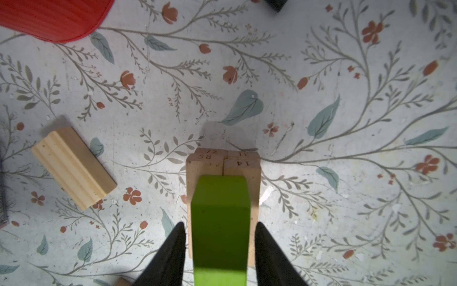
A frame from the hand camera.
Query: Moving rightward in the image from the grooved pale block near (74, 168), is the gripper heading toward or away from the lime green block near (220, 210)?
Result: toward
Query: Compared with the right side of the image, does the left side show less or more of the grooved pale block near (74, 168)?
Result: more
Query: First claim: the lime green block near (220, 210) is not nearer the camera than the grooved pale block near (74, 168). Second claim: the grooved pale block near (74, 168) is not nearer the camera than the lime green block near (220, 210). Which is mistaken, the second claim or the first claim?
Result: the first claim
